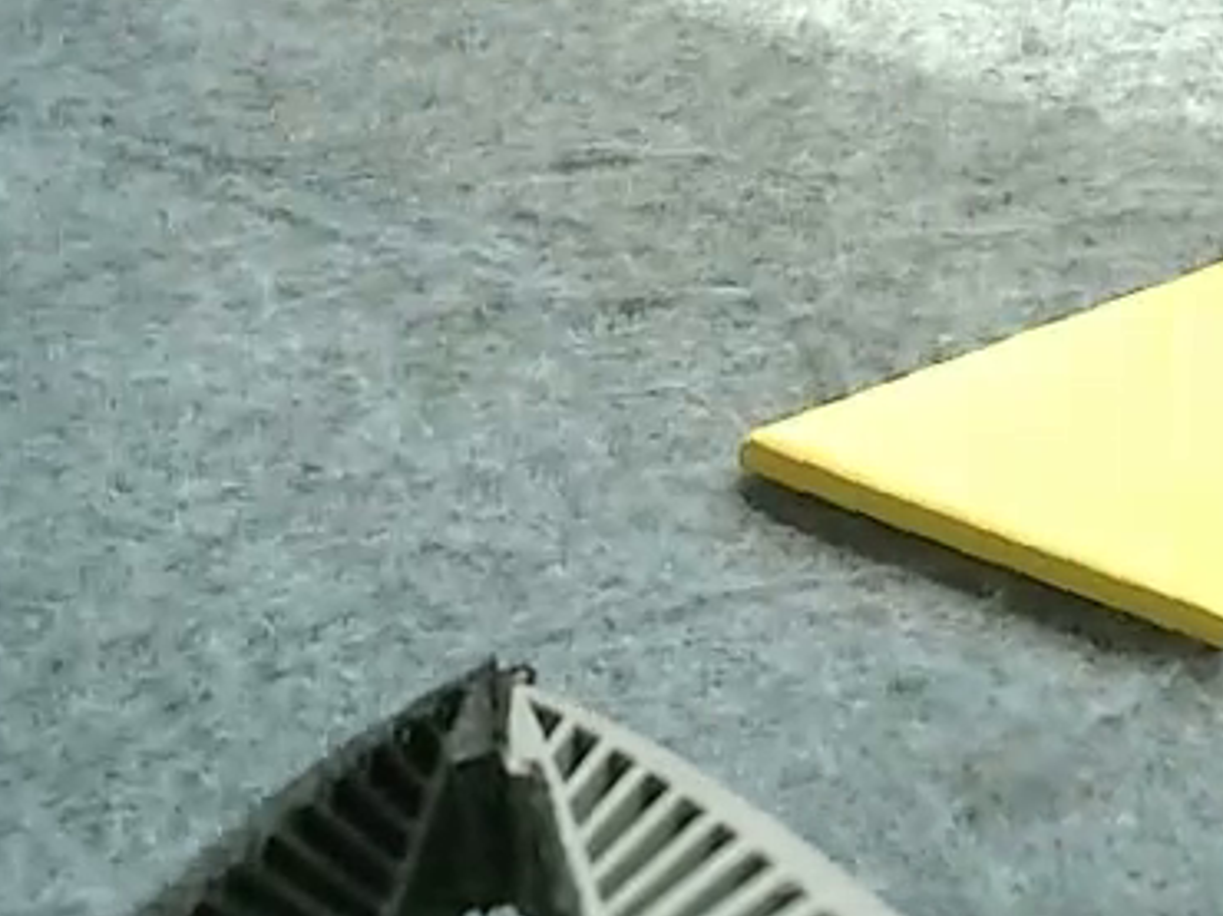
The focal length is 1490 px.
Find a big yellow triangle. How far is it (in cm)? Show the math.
Pixel: (1108, 451)
Opposite edges: (1041, 329), (1143, 616)
Size in pixels = sqrt((1143 - 1041)^2 + (616 - 329)^2) = 305 px
Real size ≈ 4.1 cm
Distance from the camera = focal length * real size / size in pixels = 1490 * 4.1 / 305 = 20.0 cm
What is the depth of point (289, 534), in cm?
20.4
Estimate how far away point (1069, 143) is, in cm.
23.0
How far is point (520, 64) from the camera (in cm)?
23.8
